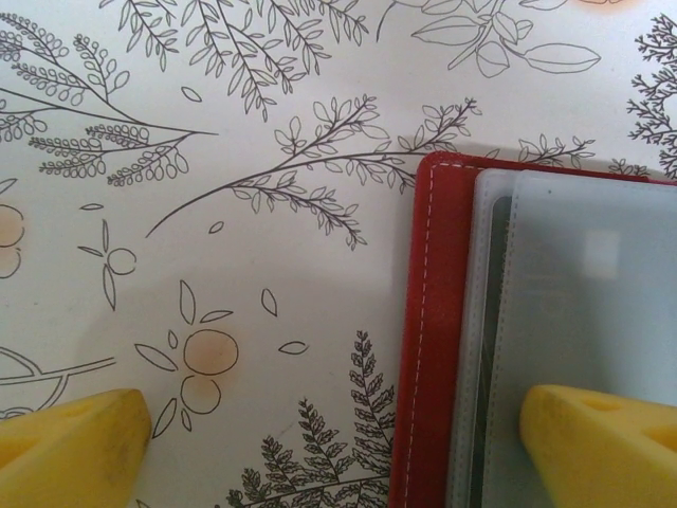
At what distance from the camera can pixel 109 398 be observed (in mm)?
80

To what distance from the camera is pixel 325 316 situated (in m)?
0.100

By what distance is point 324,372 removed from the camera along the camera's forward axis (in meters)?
0.099

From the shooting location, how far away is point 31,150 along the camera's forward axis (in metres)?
0.099

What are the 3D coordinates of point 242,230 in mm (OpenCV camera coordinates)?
(-24, -6, 100)

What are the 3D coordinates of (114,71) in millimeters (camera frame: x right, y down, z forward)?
(-56, -45, 101)

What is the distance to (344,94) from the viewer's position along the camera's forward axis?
10.4cm

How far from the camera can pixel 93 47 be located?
0.332 ft

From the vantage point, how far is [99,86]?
10.1 cm

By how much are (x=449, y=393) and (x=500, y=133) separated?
0.066m

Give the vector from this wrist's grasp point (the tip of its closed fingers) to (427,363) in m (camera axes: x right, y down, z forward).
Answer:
(0.018, -0.009, 0.001)

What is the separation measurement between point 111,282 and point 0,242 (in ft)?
0.091

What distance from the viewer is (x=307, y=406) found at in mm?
98

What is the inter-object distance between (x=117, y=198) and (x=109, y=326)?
3.1 cm

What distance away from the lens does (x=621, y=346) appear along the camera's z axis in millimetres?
92

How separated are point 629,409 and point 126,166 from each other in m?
0.121

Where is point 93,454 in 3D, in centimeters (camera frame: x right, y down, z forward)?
(-4.2, 3.4, 6.9)

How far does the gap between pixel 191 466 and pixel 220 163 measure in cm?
7.2

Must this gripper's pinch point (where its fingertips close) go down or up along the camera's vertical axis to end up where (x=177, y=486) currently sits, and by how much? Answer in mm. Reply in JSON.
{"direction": "down", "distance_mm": 20}

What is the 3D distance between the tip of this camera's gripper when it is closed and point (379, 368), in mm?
12

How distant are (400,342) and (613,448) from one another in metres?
0.046

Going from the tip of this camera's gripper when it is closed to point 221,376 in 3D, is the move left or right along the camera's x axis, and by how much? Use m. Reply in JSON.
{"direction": "left", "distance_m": 0.030}
